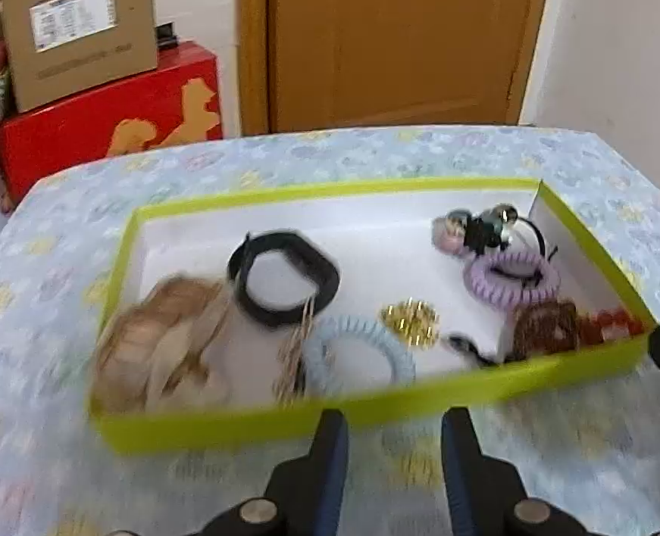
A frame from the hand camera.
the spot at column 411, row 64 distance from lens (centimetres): 108.1
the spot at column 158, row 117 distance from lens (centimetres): 72.9
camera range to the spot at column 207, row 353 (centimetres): 21.7
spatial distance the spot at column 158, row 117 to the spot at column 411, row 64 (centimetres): 65.4
